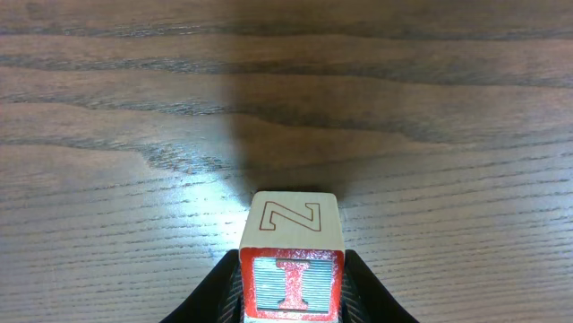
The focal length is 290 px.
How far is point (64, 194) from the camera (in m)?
0.109
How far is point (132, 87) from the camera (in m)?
0.095
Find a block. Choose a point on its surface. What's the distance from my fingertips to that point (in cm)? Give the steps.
Where the fingertips would meet: at (285, 264), depth: about 9.5 cm
Block: at (291, 251), depth: about 8.0 cm
Forward = object depth - fingertip depth = 8.0 - 9.5 = -1.5 cm
Right of the fingertips: about 0.2 cm
Down from the fingertips: about -0.9 cm
Straight-line distance = sqrt(forward^2 + right^2 + down^2) = sqrt((-1.5)^2 + 0.2^2 + (-0.9)^2) = 1.8 cm
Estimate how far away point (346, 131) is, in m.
0.101
